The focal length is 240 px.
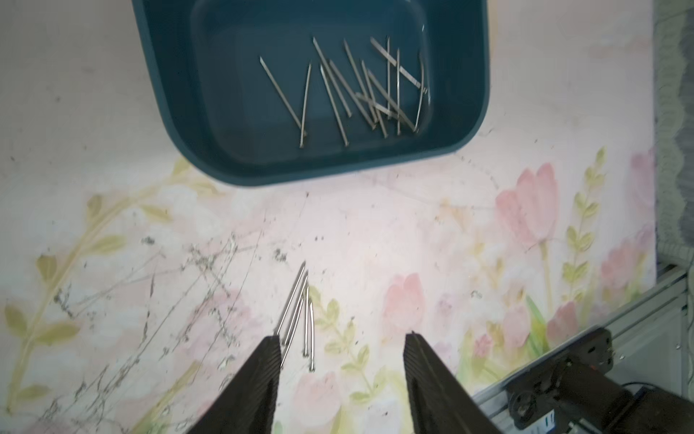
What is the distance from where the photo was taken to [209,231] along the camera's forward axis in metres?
0.221

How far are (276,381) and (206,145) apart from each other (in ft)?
0.529

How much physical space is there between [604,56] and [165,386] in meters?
0.627

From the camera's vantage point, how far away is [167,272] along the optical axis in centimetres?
21.6

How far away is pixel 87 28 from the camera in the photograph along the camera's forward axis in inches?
7.17

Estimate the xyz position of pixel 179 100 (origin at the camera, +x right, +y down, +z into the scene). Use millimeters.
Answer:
(-108, -69, 161)

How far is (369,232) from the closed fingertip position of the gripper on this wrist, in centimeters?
17.3

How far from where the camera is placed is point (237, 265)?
0.231m

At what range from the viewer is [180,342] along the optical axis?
0.225 metres

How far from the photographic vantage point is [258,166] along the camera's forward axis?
8.58 inches

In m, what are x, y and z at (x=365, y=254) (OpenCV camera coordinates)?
(0.025, 0.044, 0.265)

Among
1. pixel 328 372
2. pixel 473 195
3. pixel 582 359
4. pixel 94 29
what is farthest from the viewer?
pixel 582 359

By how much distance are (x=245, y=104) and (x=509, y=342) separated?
0.429 metres

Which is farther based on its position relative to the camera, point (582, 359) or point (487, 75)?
point (582, 359)

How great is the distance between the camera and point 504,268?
0.321 meters

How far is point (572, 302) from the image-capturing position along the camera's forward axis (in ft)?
1.196

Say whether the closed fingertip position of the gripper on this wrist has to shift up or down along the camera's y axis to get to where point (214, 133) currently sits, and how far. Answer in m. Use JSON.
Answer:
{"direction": "up", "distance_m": 0.111}

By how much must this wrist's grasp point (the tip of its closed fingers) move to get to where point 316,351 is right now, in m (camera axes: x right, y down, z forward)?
(-0.028, 0.091, 0.168)

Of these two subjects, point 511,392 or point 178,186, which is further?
point 511,392

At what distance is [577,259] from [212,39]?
51.7 cm

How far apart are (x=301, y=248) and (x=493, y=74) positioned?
0.939 feet

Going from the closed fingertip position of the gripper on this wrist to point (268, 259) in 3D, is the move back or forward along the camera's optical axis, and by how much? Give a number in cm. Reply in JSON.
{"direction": "forward", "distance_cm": 14.3}

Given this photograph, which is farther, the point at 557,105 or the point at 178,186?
the point at 557,105

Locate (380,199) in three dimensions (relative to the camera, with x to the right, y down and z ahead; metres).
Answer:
(0.041, -0.013, 0.262)

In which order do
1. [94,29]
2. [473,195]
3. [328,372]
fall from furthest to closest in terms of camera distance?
[473,195] → [328,372] → [94,29]

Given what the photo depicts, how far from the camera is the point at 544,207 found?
0.327 m

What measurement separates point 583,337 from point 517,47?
1.351 feet
